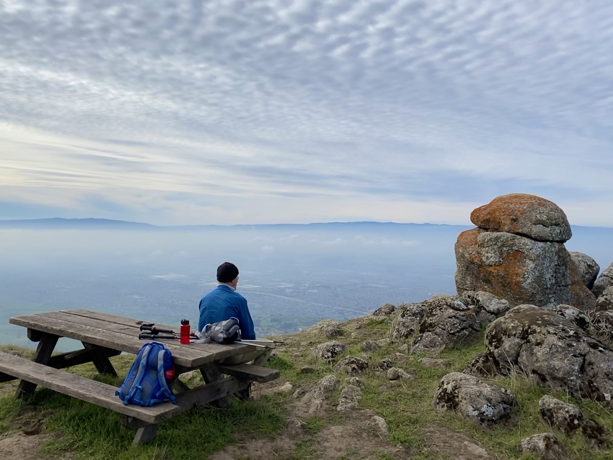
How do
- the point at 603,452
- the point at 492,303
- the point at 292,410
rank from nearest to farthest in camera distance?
the point at 603,452, the point at 292,410, the point at 492,303

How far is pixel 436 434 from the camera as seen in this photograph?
18.7ft

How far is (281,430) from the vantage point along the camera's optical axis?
231 inches

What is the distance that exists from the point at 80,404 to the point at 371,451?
14.0ft

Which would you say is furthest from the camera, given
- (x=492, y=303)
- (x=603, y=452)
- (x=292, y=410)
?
(x=492, y=303)

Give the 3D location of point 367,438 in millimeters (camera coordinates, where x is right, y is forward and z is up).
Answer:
(830, 5668, -2830)

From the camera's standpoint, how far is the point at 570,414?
5.52m

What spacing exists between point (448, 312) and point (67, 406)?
8025mm

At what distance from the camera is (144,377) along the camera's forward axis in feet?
16.5

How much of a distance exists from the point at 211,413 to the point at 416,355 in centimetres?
498

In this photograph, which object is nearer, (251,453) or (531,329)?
(251,453)

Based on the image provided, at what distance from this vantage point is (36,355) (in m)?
7.20

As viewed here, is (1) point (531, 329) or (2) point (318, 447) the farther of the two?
(1) point (531, 329)

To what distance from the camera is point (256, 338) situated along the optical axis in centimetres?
669

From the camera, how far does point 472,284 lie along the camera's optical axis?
12555 mm

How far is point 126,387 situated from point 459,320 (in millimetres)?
7520

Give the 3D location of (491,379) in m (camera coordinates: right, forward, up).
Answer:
(3.17, 7.16, -2.56)

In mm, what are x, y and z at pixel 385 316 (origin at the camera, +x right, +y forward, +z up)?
(2538, 13430, -2770)

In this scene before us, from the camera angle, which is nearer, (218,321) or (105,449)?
(105,449)

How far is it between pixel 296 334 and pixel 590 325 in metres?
7.79

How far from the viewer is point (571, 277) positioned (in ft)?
40.0

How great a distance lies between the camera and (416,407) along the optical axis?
21.6 ft

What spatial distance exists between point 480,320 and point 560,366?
411 centimetres
